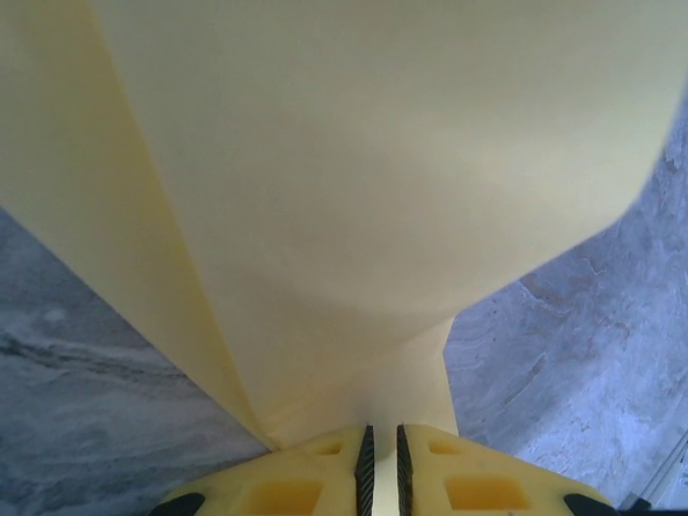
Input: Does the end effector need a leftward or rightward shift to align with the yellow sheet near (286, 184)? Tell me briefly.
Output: Relative to the gripper, the yellow sheet near (286, 184) is on the left.
